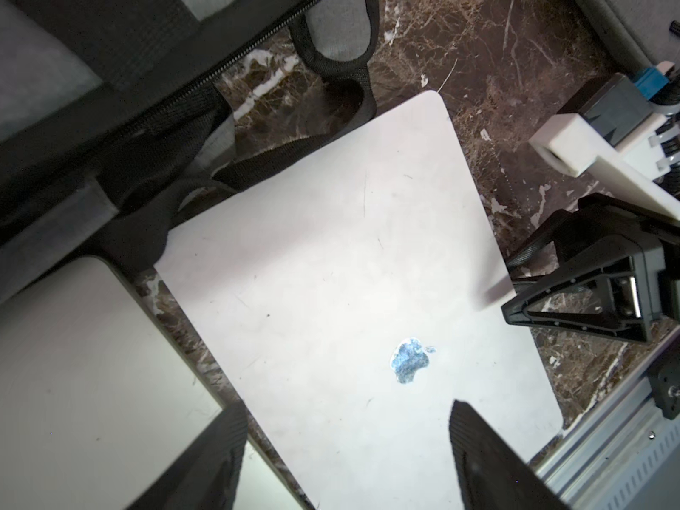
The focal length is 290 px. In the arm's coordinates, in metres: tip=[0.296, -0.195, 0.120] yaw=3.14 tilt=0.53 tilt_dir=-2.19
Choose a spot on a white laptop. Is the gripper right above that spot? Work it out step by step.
White laptop: pixel (346, 287)
Going straight down, the gripper lands at: (302, 332)
Offset right in the image: about 0.029 m
Offset up in the image: about 0.025 m
Image right, in the arm's axes = (cos(yaw), sin(yaw)) = (cos(3.14), sin(3.14)) = (-1.000, 0.002)
Image up, in the arm's axes = (-sin(yaw), cos(yaw)) = (-0.002, -1.000)
Move = offset right * image right + offset up * image up = 0.029 * (-1.000, 0.002) + 0.025 * (-0.002, -1.000) = (-0.029, -0.025) m
New position = tip + move = (0.296, -0.195) + (-0.029, -0.025) = (0.267, -0.220) m
Distance to move = sqrt((-0.029)^2 + (-0.025)^2) = 0.038 m
Lined up (within 0.02 m)? 0.038 >= 0.02, so no
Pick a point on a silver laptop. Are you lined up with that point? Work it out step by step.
Silver laptop: pixel (59, 375)
Going straight down, the gripper lands at: (302, 332)
Offset right in the image: about -0.121 m
Offset up in the image: about -0.007 m
Image right, in the arm's axes = (cos(yaw), sin(yaw)) = (cos(3.14), sin(3.14)) = (-1.000, 0.002)
Image up, in the arm's axes = (-sin(yaw), cos(yaw)) = (-0.002, -1.000)
Move = offset right * image right + offset up * image up = -0.121 * (-1.000, 0.002) + (-0.007) * (-0.002, -1.000) = (0.121, 0.007) m
New position = tip + move = (0.296, -0.195) + (0.121, 0.007) = (0.417, -0.188) m
Distance to move = sqrt(0.121^2 + 0.007^2) = 0.121 m
Lined up (within 0.02 m)? 0.121 >= 0.02, so no
